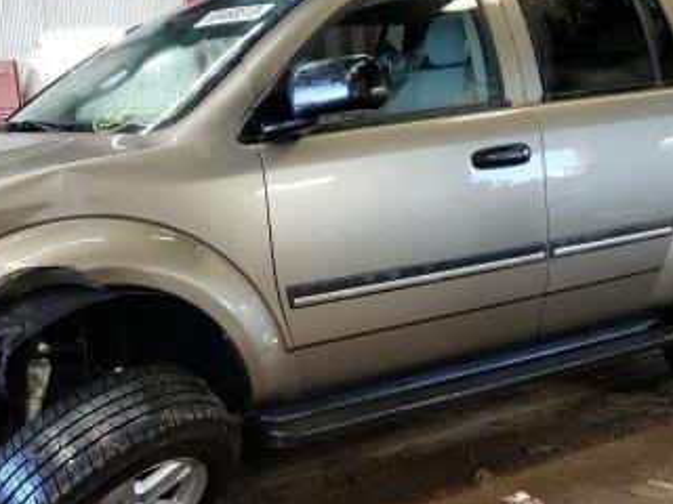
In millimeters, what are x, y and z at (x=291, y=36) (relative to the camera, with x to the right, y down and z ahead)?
(-130, -607, 2779)

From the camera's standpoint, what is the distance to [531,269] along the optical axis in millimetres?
3171

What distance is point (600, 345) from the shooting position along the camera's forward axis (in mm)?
3478

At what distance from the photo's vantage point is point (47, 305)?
89.6 inches

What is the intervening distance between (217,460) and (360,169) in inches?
35.3

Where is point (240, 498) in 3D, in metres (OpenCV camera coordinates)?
(-0.32, 0.82, 3.21)

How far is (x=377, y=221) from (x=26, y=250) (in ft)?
3.28

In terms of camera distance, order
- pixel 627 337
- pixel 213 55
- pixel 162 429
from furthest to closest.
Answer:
1. pixel 627 337
2. pixel 213 55
3. pixel 162 429

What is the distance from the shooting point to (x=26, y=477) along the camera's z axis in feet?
7.19

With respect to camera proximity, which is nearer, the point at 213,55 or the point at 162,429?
the point at 162,429

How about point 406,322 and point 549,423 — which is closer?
point 406,322

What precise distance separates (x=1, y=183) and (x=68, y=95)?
1004mm

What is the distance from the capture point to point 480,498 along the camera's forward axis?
3.15 metres

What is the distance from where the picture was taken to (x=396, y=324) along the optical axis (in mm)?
2896

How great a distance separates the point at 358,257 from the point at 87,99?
3.43ft

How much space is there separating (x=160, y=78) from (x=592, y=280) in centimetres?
157

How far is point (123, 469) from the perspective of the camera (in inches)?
89.5

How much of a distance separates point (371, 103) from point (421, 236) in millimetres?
470

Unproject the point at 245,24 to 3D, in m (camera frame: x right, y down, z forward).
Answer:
(-0.28, -0.68, 2.93)

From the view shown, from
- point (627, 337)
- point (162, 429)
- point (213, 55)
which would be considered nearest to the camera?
point (162, 429)

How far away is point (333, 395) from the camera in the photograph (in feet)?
9.40

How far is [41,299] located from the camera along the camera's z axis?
229 cm

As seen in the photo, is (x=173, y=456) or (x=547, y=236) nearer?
(x=173, y=456)
